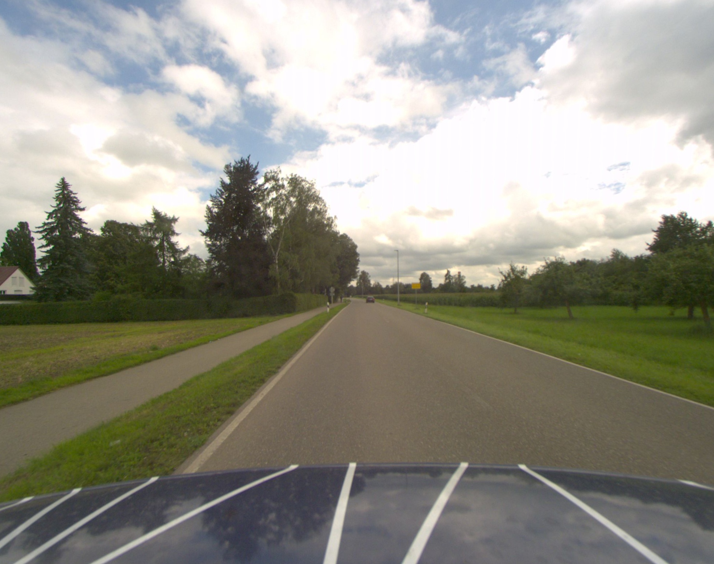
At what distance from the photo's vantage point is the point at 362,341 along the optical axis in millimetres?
11259

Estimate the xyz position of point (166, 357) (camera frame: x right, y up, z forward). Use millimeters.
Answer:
(-6986, -2787, 11860)

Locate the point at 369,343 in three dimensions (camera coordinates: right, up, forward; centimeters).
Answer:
(42, -205, 1096)

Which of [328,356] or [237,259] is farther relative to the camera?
[237,259]

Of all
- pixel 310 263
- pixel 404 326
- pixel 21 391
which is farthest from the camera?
pixel 310 263

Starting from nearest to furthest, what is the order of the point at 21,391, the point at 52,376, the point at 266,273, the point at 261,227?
the point at 21,391, the point at 52,376, the point at 266,273, the point at 261,227

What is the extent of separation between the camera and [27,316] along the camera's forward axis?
4323cm

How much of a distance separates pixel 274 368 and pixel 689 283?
1936 centimetres

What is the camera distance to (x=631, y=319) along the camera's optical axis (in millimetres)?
27784

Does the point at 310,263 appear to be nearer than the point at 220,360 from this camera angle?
No

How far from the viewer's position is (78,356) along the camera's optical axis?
14379 millimetres

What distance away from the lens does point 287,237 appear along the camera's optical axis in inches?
1791

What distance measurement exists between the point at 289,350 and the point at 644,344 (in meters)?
11.8

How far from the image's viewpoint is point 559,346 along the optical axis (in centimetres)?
1113

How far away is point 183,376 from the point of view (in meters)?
9.05

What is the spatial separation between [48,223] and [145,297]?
2398cm

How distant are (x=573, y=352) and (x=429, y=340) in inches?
167

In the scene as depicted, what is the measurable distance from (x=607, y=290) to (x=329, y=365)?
24734 mm

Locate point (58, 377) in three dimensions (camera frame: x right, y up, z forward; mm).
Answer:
(-9231, -2965, 9959)

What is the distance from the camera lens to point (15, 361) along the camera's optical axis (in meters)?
13.7

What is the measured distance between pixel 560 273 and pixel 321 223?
3909cm

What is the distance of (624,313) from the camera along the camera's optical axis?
113ft

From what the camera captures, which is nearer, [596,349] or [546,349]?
[546,349]
